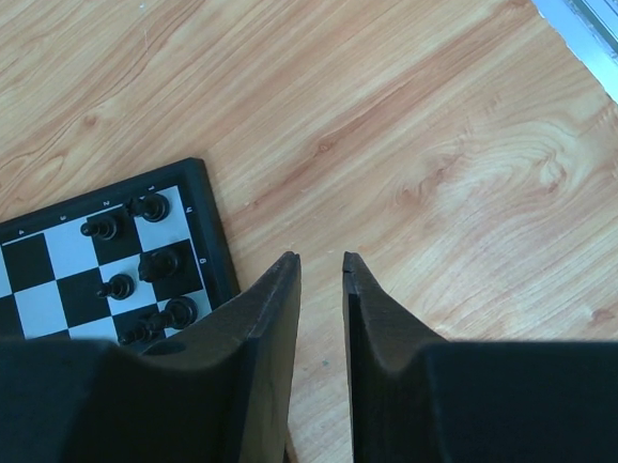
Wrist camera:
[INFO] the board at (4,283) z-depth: 29.4 centimeters
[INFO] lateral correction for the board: left
